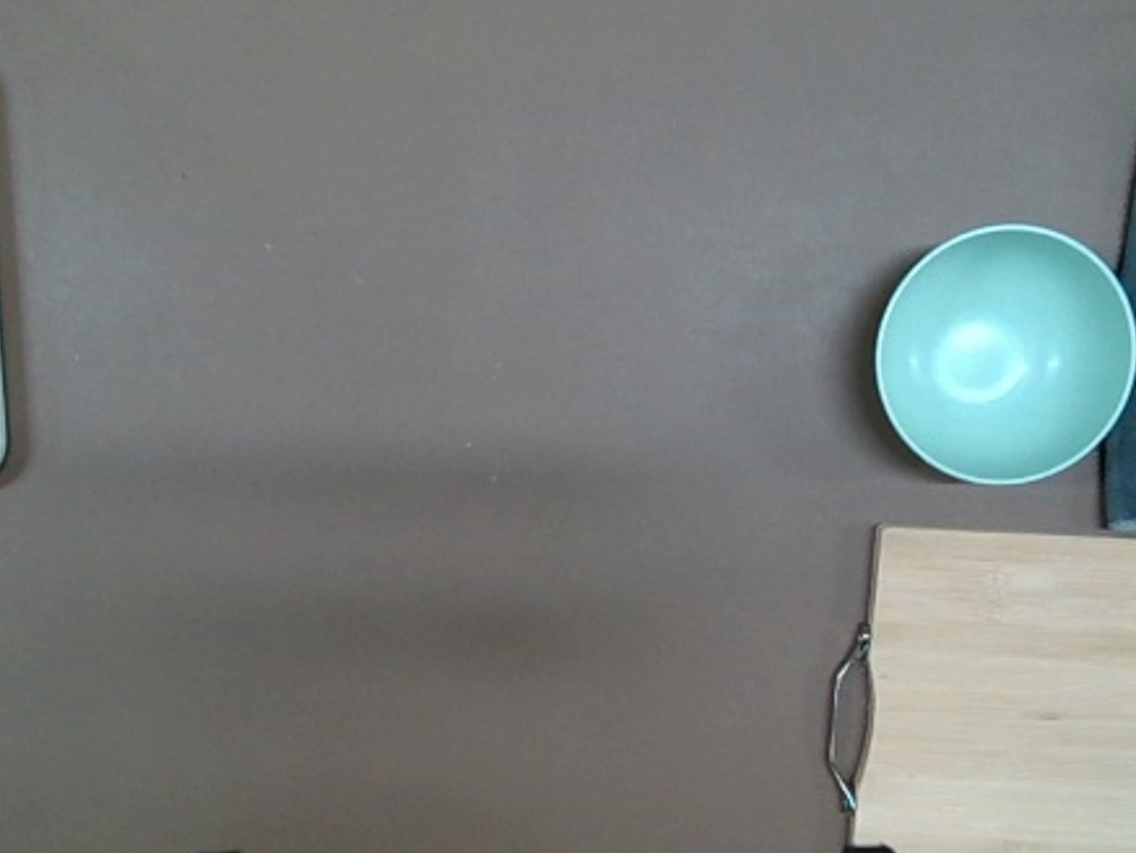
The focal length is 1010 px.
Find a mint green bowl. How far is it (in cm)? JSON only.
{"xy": [1009, 349], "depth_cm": 55.7}
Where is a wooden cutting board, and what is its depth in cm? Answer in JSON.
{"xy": [1072, 755], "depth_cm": 58.4}
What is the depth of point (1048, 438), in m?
0.54
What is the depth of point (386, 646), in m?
0.61
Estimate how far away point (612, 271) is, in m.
0.57
